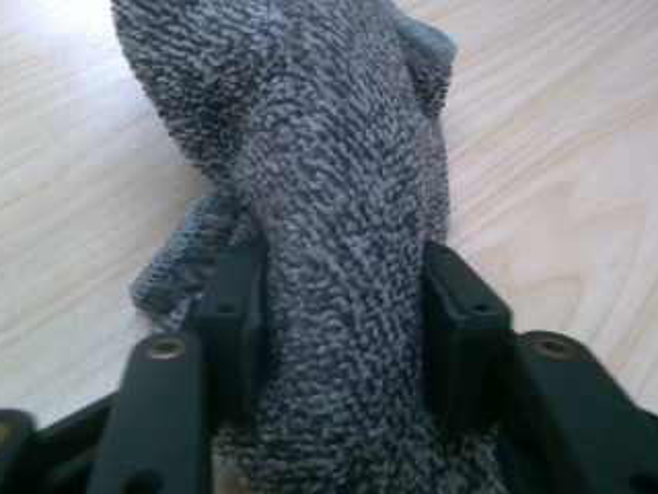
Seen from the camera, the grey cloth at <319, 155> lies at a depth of 7.4 cm.
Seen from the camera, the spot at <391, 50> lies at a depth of 9.1 cm.
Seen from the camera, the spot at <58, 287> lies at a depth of 11.3 cm.
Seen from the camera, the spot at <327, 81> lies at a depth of 7.7 cm.
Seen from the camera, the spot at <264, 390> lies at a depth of 7.1 cm.
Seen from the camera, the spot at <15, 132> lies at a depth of 13.3 cm.
